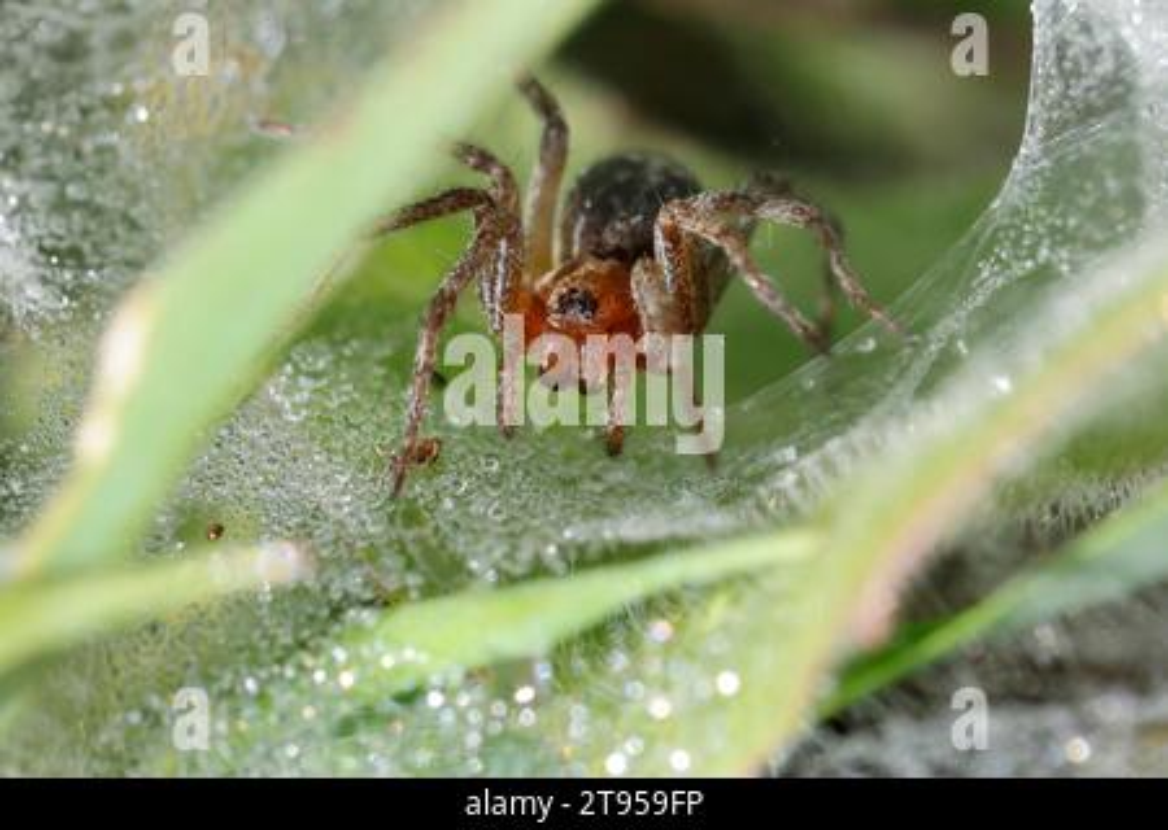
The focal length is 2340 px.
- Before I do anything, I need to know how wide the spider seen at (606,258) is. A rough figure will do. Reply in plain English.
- I'd say 3 cm.
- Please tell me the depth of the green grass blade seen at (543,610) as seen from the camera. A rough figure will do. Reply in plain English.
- Around 10 cm.
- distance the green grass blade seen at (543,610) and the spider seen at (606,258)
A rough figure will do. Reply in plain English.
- ~5 cm
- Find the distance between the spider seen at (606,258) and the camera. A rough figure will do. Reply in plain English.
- Looks like 15 cm.
